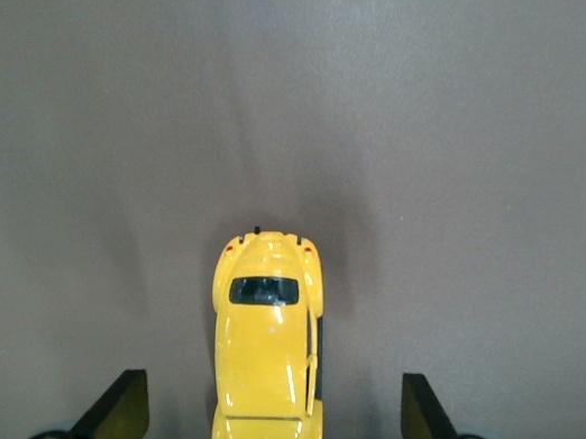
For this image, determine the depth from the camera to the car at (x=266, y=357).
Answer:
Around 17.0 cm
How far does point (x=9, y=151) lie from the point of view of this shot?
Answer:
Around 19.5 cm
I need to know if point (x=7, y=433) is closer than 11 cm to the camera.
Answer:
No
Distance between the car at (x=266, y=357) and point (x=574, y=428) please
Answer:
Around 14.7 cm
